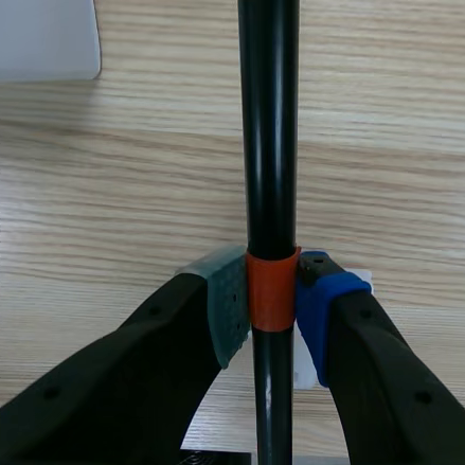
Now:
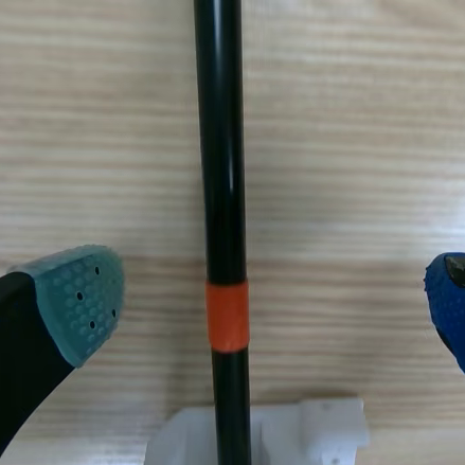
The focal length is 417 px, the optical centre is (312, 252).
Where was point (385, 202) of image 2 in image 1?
[390, 97]
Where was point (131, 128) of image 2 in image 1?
[203, 32]
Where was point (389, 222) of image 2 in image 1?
[393, 115]
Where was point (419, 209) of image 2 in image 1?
[418, 104]
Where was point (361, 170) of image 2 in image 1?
[372, 69]
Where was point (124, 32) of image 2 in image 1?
out of view
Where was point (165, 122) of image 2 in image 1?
[227, 27]
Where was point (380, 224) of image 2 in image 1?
[386, 115]
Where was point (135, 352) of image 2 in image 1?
[195, 215]
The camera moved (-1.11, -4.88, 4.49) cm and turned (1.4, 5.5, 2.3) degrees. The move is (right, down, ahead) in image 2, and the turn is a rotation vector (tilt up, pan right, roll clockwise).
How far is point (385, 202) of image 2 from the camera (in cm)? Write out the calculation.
Match in image 1: (390, 97)
Lens distortion: small
Without the rotation = (390, 97) rotated by (-1.4, -5.5, -2.3) degrees = (343, 108)
Shift in y = 108 − 202 = -94 px
Pixels from centre = 108 − 252 = -144 px
Depth = (focal length × move down − pixels from centre × move ahead) ÷ shift = (417 × (-4.88) − (-144) × 4.49) ÷ (-94) = (-2034.96 − (-646.56)) ÷ (-94) = -1388.4 ÷ (-94) = 14.8 cm
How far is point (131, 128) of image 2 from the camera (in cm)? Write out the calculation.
Match in image 1: (203, 32)
Lens distortion: small
Without the rotation = (203, 32) rotated by (-1.4, -5.5, -2.3) degrees = (152, 44)
Shift in y = 44 − 128 = -84 px
Pixels from centre = 44 − 252 = -208 px
Depth = (focal length × move down − pixels from centre × move ahead) ÷ shift = (417 × (-4.88) − (-208) × 4.49) ÷ (-84) = (-2034.96 − (-933.92)) ÷ (-84) = -1101.04 ÷ (-84) = 13.1 cm
